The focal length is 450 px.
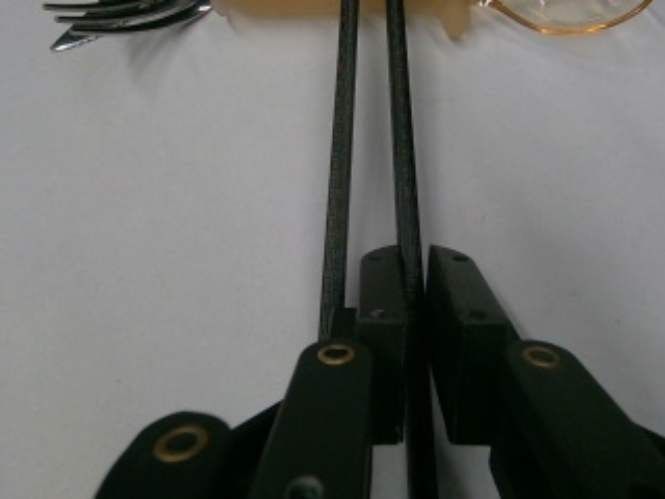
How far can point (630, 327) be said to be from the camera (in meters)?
0.102

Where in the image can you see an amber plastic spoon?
(562,11)

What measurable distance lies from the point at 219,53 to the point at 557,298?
0.122 meters

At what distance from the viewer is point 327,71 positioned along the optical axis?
13.7cm

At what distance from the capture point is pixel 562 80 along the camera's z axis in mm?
126

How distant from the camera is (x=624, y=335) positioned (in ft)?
0.333

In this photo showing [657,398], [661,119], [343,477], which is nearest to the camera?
[343,477]

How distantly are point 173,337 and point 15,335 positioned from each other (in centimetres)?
4.1

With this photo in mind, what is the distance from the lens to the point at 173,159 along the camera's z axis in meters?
0.133

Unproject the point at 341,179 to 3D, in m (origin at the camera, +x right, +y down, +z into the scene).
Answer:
(0.003, -0.018, 0.119)

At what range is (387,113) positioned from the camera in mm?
123

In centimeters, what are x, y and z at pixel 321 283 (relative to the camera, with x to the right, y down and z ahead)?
(-0.3, 0.8, 11.1)

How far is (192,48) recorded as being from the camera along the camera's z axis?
14.6cm

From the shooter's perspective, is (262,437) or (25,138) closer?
(262,437)

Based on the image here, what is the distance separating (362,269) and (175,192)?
0.066 meters

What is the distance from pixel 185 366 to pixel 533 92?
4.71 inches

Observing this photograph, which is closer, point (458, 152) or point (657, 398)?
point (657, 398)

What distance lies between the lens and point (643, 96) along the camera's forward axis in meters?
0.121
